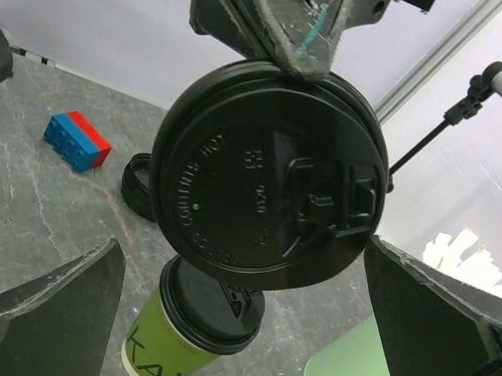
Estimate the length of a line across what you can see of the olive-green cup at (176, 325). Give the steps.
Actual size ≈ 8.0 cm
Opposite edges: (142, 309), (231, 353)
Size in the image = √((231 - 142)² + (353 - 309)²) = 99 px
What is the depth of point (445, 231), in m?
0.789
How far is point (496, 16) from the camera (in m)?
0.803
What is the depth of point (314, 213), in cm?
15.0
